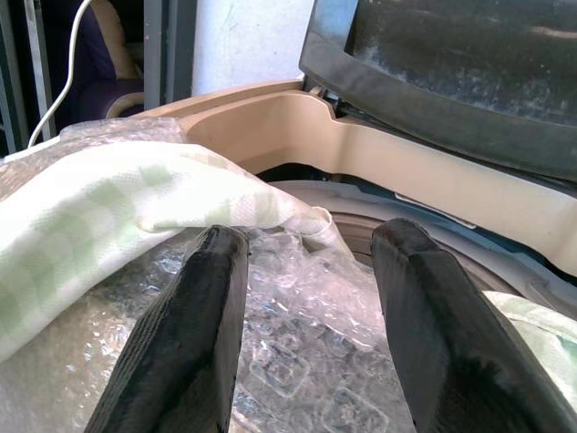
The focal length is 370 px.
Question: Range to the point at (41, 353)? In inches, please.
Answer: 6.1 inches

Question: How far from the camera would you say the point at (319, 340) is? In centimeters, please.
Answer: 13.5 centimeters

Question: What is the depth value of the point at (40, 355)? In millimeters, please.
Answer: 156 millimeters

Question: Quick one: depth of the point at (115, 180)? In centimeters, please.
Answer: 15.1 centimeters

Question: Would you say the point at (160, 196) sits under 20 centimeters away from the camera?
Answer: yes

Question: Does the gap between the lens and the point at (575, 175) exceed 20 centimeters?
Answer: yes

